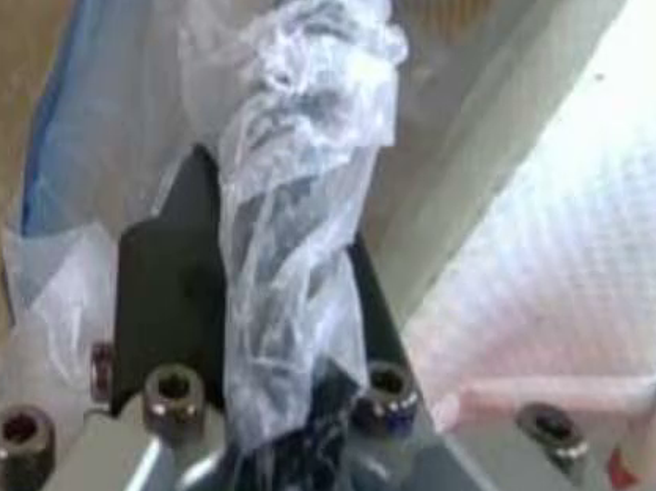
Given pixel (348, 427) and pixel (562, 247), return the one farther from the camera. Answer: pixel (562, 247)
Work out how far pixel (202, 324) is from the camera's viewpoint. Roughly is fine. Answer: 11 cm
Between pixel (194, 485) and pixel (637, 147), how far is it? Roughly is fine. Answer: 12 cm
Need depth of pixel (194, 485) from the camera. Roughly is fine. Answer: 9 cm
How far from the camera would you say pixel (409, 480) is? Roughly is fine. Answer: 10 cm
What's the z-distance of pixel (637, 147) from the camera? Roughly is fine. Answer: 18 cm
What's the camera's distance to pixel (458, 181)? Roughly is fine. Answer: 17 cm
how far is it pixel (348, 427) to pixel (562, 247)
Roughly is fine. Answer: 9 cm
